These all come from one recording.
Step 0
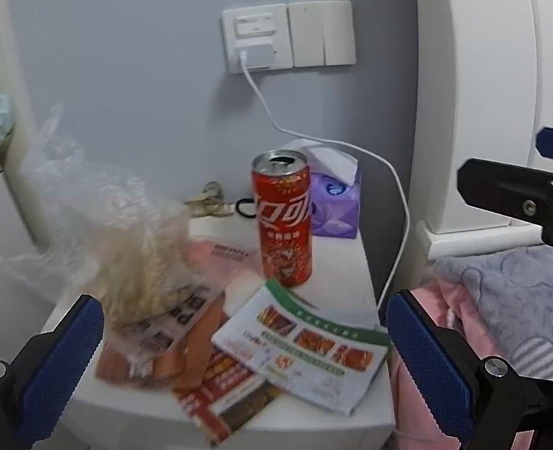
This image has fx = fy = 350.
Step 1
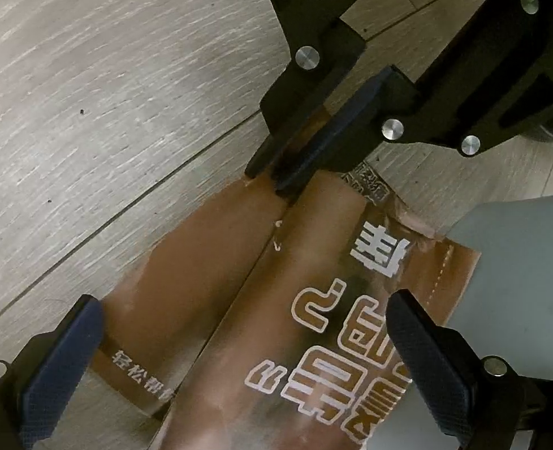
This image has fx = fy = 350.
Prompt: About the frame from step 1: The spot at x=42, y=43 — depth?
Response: About 11.6 centimeters from the camera.

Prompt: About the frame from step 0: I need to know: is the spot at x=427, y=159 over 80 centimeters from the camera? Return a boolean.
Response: false

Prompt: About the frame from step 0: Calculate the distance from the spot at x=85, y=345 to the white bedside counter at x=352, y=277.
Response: approx 33.6 centimeters

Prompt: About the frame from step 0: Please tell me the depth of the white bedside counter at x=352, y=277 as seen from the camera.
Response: I'd say 39.2 centimeters.

